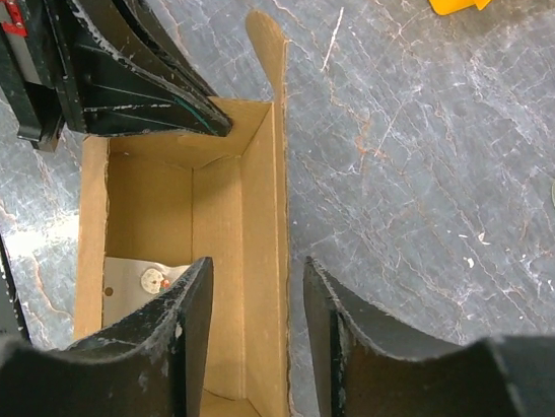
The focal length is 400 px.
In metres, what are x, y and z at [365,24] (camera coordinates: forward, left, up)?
(0.371, -0.081, 0.169)

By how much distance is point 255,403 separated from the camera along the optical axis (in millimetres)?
235

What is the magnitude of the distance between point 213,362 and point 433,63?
32.5 cm

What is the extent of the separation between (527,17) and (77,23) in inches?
16.59

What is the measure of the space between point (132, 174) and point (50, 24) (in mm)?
152

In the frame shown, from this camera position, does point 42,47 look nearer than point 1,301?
Yes

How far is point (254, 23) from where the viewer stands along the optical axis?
0.201 m

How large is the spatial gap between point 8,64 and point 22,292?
199 millimetres

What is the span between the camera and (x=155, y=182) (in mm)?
298

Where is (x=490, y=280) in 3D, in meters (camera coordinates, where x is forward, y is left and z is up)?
(0.343, -0.183, -0.062)

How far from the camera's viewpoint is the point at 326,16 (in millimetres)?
367

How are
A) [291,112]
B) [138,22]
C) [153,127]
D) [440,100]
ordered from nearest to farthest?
1. [138,22]
2. [153,127]
3. [291,112]
4. [440,100]

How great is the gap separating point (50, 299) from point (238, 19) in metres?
0.280

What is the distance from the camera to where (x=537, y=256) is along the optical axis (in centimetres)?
35.4

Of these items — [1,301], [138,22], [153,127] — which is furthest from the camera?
[1,301]

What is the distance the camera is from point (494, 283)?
0.343 m

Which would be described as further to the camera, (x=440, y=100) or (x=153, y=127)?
(x=440, y=100)

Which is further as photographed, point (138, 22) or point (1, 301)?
point (1, 301)

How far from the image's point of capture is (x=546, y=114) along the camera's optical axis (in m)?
0.383

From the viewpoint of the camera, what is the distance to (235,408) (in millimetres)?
243

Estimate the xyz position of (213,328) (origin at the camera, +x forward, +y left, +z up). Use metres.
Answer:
(0.284, 0.046, -0.087)

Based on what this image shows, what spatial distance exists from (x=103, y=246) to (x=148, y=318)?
0.135 meters

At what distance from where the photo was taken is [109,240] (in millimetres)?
274
